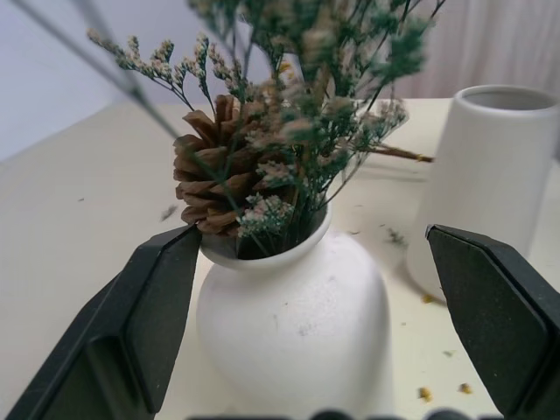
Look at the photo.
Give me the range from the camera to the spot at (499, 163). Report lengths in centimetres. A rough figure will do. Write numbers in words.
nineteen centimetres
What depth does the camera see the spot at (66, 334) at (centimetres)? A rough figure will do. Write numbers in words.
six centimetres
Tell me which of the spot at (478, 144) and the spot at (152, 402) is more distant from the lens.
the spot at (478, 144)
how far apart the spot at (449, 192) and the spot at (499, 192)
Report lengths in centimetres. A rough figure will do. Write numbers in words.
three centimetres
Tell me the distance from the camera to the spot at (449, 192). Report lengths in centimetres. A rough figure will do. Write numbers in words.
twenty-two centimetres
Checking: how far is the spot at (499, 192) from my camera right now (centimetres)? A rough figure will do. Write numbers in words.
twenty centimetres
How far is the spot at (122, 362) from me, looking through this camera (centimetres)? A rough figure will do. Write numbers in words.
six centimetres
